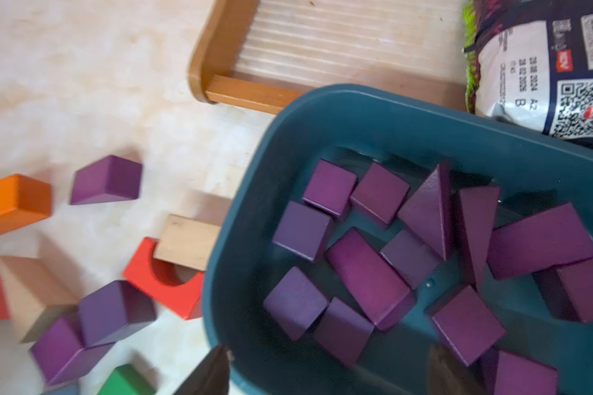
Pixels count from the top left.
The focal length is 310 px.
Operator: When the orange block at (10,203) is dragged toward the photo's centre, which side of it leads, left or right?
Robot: right
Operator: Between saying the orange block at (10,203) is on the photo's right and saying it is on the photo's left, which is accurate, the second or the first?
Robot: the second
